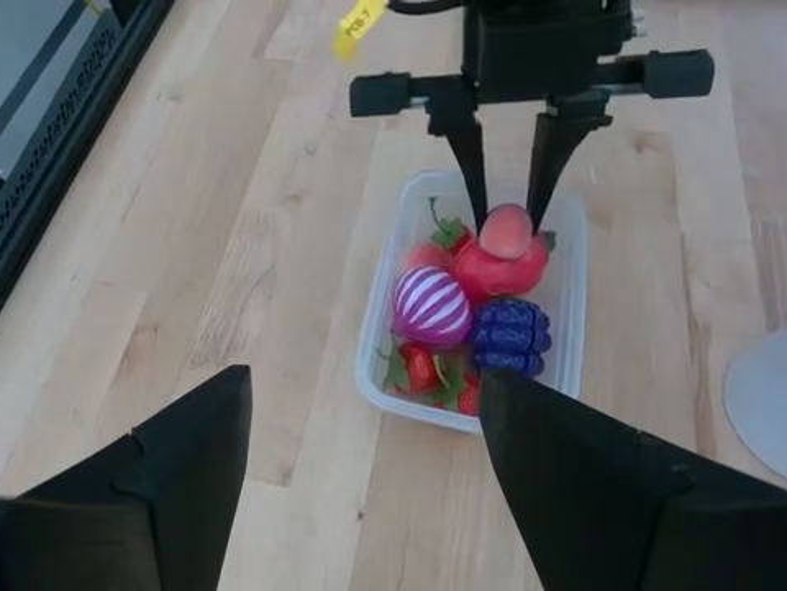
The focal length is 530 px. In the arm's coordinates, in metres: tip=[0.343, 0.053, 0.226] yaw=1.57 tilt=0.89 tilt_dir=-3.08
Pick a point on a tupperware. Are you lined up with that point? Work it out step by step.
Tupperware: pixel (369, 353)
Going straight down, the gripper lands at: (373, 538)
Gap right in the picture: about 0.003 m
Gap up in the picture: about 0.092 m
Picture right, in the arm's axes = (cos(yaw), sin(yaw)) = (cos(1.57), sin(1.57)) = (0.001, 1.000)
Picture up, in the arm's axes = (-sin(yaw), cos(yaw)) = (-1.000, 0.001)
Move = gap right * picture right + gap up * picture up = 0.003 * (0.001, 1.000) + 0.092 * (-1.000, 0.001) = (-0.092, 0.003) m
Target = tip + move = (0.343, 0.053) + (-0.092, 0.003) = (0.251, 0.056) m
Length of the move = sqrt((-0.092)^2 + 0.003^2) = 0.092 m
Lined up (within 0.02 m)? 0.092 >= 0.02, so no
